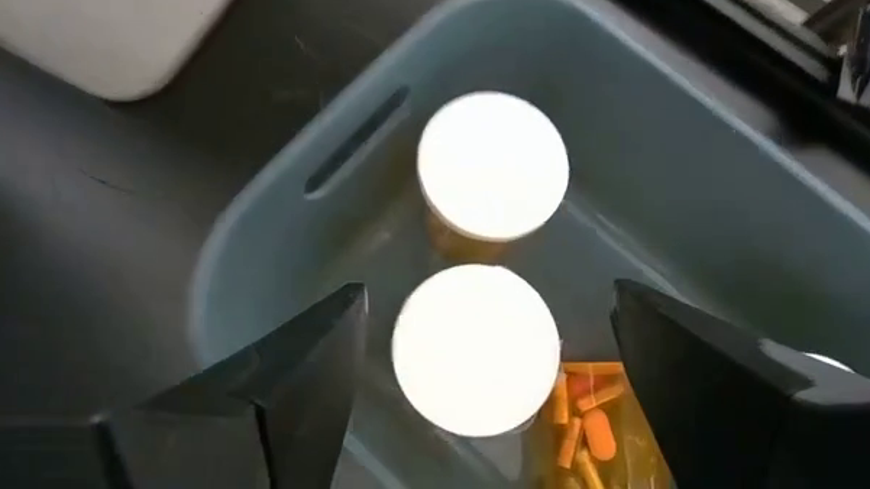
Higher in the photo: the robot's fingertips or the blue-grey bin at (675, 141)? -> In the photo, the blue-grey bin at (675, 141) appears higher than the robot's fingertips.
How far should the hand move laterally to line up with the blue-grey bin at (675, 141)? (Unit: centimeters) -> That's 6.2 centimeters right.
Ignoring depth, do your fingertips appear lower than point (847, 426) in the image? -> No.
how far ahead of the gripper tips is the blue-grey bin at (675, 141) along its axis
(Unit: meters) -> About 0.059 meters along the axis.
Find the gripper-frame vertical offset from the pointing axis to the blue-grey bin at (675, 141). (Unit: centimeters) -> You'd move 2.7 centimeters up.
